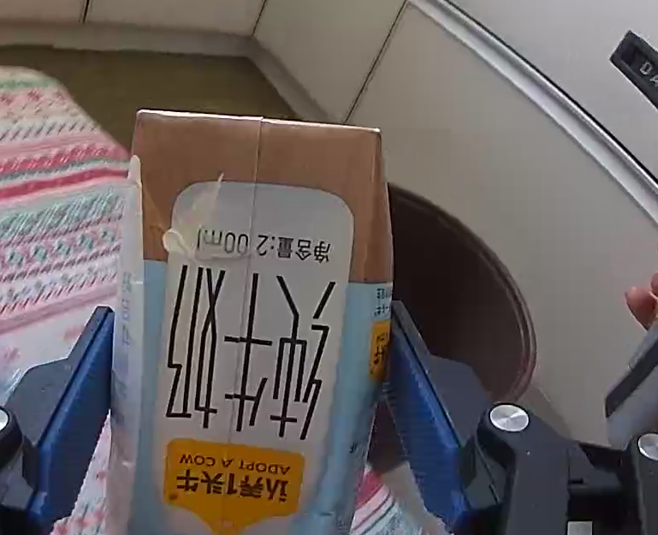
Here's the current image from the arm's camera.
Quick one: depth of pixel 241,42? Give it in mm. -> 1143 millimeters.
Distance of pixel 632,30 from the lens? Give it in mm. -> 528 millimeters.
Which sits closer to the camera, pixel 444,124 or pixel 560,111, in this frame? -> Pixel 560,111.
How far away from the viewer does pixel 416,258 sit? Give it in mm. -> 550 millimeters.
